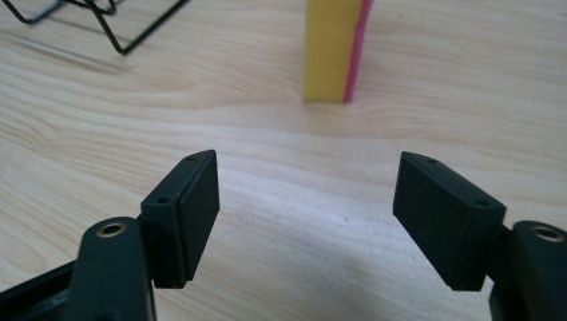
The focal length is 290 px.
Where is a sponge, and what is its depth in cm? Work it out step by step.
Location: (332, 46)
Endpoints: (305, 49), (361, 52)
Apparent size = √((361 − 305)² + (52 − 49)²) = 56 px
Physical size ≈ 2.8 cm
Distance = focal length × physical size ÷ apparent size = 290 × 2.8 ÷ 56 = 14.5 cm
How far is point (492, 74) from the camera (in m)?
0.19
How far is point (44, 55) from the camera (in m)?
0.22
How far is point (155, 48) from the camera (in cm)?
22.1
